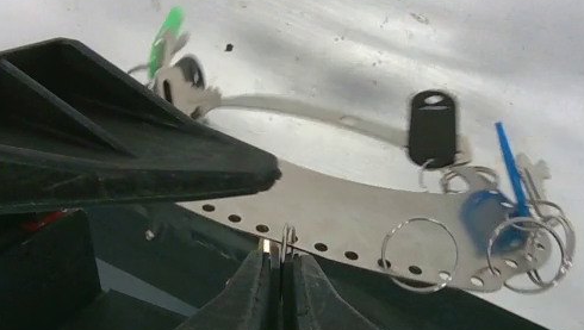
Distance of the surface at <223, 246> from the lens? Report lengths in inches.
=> Approx. 16.1in.
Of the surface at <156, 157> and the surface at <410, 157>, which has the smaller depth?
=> The surface at <156, 157>.
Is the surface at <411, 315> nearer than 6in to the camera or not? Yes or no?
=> No.
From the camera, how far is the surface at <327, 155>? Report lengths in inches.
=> Approx. 13.8in.
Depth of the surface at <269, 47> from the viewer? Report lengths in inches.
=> Approx. 13.1in.
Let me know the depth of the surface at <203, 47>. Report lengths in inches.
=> Approx. 13.8in.
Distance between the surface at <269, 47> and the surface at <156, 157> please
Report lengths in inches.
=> Approx. 8.5in.
